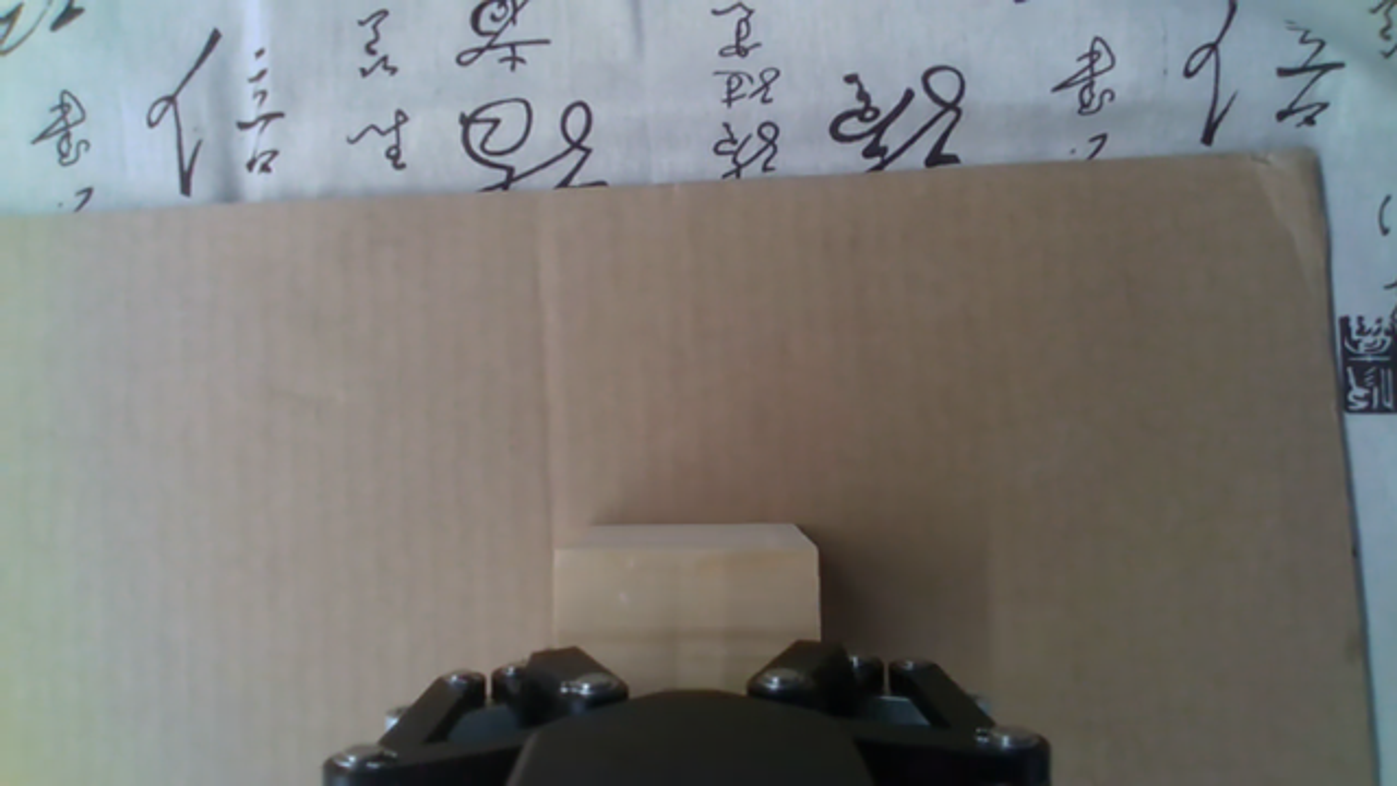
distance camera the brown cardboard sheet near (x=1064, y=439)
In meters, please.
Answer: Approximately 0.28 metres.
